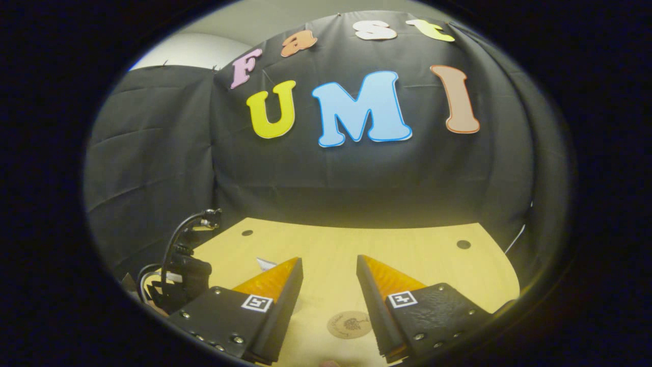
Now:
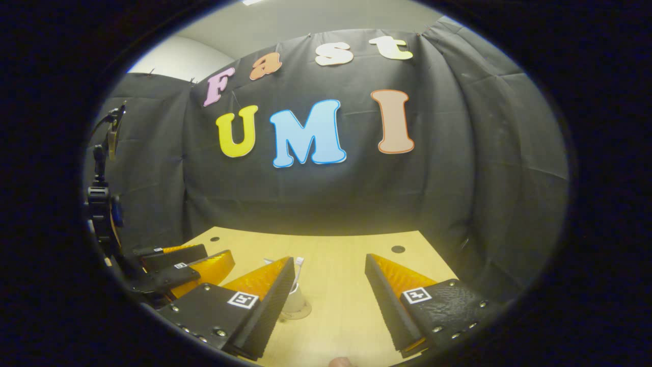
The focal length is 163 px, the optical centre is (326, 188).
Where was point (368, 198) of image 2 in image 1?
[434, 184]
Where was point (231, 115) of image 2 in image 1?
[264, 93]
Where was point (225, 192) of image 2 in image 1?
[261, 179]
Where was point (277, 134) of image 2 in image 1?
[322, 109]
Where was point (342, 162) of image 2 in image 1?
[407, 140]
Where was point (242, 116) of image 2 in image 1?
[277, 93]
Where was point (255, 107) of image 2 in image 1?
[293, 82]
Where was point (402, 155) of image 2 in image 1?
[468, 136]
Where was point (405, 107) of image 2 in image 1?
[465, 85]
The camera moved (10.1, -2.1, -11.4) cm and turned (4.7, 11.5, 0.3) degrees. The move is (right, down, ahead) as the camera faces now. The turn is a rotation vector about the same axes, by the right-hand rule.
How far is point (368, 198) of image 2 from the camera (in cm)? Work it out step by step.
Match in image 1: (434, 184)
Lens distortion: too large to triangulate
Depth ≈ 65.6 cm
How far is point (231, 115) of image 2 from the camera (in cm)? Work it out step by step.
Match in image 1: (264, 93)
Lens distortion: too large to triangulate
Depth ≈ 76.9 cm
